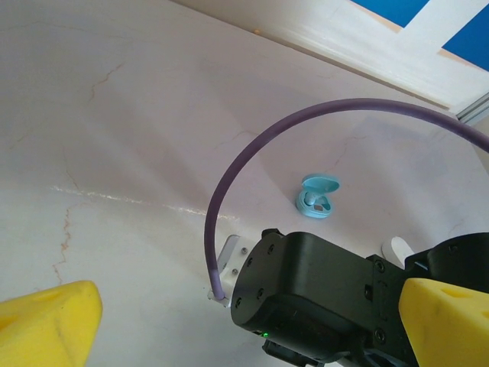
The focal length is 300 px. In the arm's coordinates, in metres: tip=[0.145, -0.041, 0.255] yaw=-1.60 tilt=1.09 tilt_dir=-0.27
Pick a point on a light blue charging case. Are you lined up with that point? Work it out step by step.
Light blue charging case: pixel (313, 202)
Where the gripper would land, going straight down: (141, 352)
Gap right in the image ≈ 0.205 m
Gap up in the image ≈ 0.197 m
Image right, in the arm's axes = (cos(yaw), sin(yaw)) = (cos(-1.60), sin(-1.60)) = (-0.029, -1.000)
Image up, in the arm's axes = (-sin(yaw), cos(yaw)) = (1.000, -0.029)
Move = gap right × image right + gap up × image up = 0.205 × (-0.029, -1.000) + 0.197 × (1.000, -0.029) = (0.191, -0.211) m
Goal = tip + move = (0.145, -0.041) + (0.191, -0.211) = (0.336, -0.252) m
Distance to move = √(0.191² + (-0.211)²) = 0.285 m
Lined up (within 0.02 m)? 0.285 ≥ 0.02, so no
